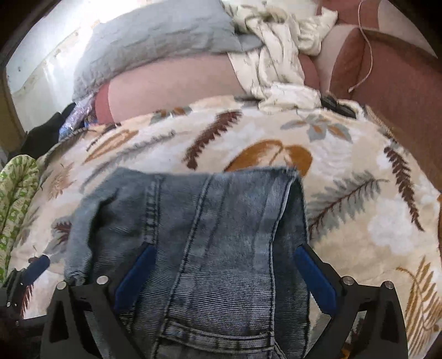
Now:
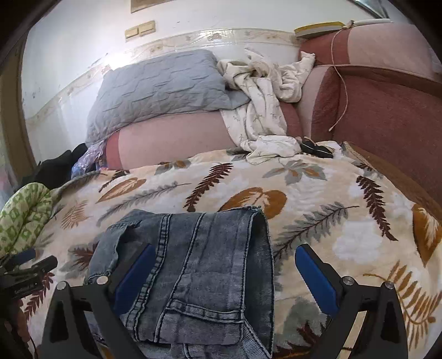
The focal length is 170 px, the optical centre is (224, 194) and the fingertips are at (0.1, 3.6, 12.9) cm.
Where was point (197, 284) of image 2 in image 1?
[204, 293]
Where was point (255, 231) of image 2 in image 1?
[288, 206]
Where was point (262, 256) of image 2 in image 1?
[294, 240]
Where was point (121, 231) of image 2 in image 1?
[94, 208]
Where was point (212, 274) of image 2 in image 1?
[226, 274]
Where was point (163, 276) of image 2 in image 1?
[154, 274]
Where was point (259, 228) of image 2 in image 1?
[292, 201]
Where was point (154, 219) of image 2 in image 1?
[137, 185]
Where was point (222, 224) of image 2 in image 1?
[240, 192]
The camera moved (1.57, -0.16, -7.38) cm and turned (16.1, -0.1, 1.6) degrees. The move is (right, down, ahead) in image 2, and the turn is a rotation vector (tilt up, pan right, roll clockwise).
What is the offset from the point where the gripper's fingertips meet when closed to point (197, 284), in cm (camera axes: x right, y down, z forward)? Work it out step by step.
Match in image 1: (204, 293)
Lens distortion: large, but it has little effect on this depth
Corrected for the turn = (204, 293) rotated by (-16.1, 0.1, -1.6) degrees = (204, 373)
Shift in y = 373 − 284 = 89 px
Pixels from centre = 373 − 194 = 179 px
Depth = (focal length × move down − pixels from centre × move ahead) ÷ shift = (170 × (-0.16) − 179 × (-7.38)) ÷ 89 = (-27.2 − (-1321.02)) ÷ 89 = 1293.82 ÷ 89 = 14.5 cm
Right of the camera ≈ -2.6 cm
Down from the camera ≈ 8.6 cm
From the fingertips = (right, down, depth) − fingertips = (-2.6, 8.6, 14.5) − (0.1, 3.6, 12.9) = (-2.7, 5.0, 1.6) cm
Between the fingers? no
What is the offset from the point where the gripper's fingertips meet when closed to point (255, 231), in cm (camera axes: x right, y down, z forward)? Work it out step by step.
Match in image 1: (288, 206)
Lens distortion: small
Corrected for the turn = (288, 206) rotated by (-16.1, 0.1, -1.6) degrees = (293, 254)
Shift in x = 293 − 255 = 38 px
Pixels from centre = 293 − 224 = 69 px
Depth = (focal length × move right − pixels from centre × move ahead) ÷ shift = (170 × 1.57 − 69 × (-7.38)) ÷ 38 = (266.9 − (-509.22)) ÷ 38 = 776.12 ÷ 38 = 20.4 cm
Right of the camera ≈ 3.9 cm
Down from the camera ≈ 4.6 cm
From the fingertips = (right, down, depth) − fingertips = (3.9, 4.6, 20.4) − (0.1, 3.6, 12.9) = (3.8, 1.0, 7.5) cm
Between the fingers? no
